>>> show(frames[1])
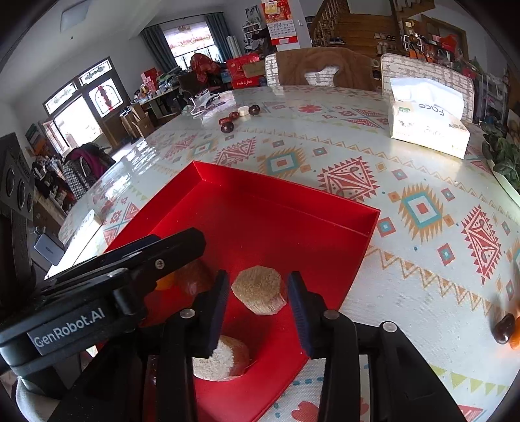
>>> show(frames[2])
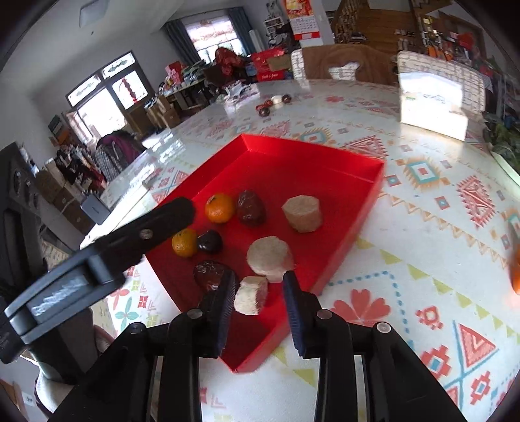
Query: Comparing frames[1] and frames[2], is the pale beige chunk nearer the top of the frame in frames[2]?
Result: yes
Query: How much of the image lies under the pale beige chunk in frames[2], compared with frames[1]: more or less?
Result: more
